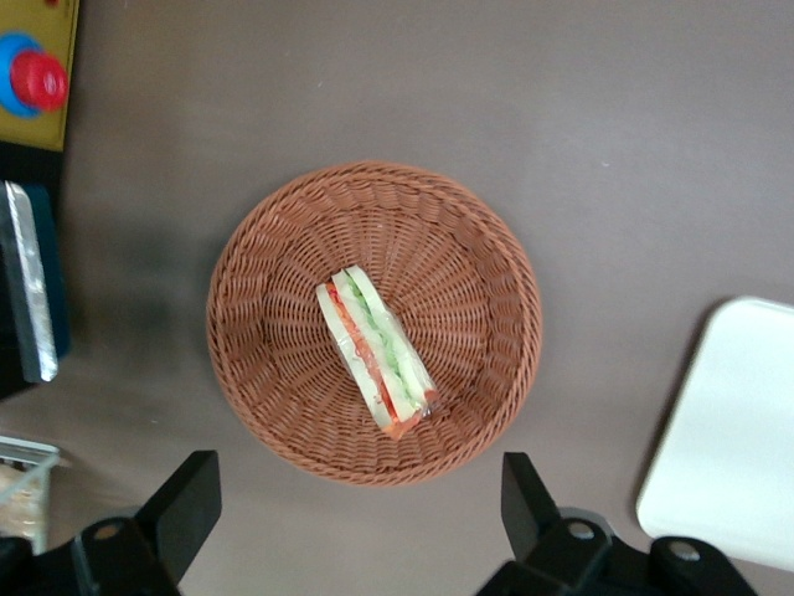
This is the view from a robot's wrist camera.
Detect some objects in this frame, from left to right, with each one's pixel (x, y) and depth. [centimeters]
- red emergency stop button: [39, 80], 36.9 cm
- wrapped sandwich: [393, 383], 36.7 cm
- brown wicker basket: [462, 286], 44.7 cm
- white plastic tray: [721, 473], 49.4 cm

